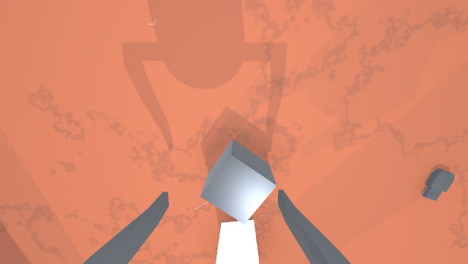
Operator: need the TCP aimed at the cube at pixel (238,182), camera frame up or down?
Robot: To be aimed dead at the cube at pixel (238,182), I should move in my camera view up.
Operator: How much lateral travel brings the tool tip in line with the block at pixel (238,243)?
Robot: The arm's lateral step to align the jaws with the block at pixel (238,243) is 0.5 inches right.
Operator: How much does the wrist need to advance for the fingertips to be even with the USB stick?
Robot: Projected onto the approach axis, the distance from the fingertips to the USB stick comes to 1.2 inches.
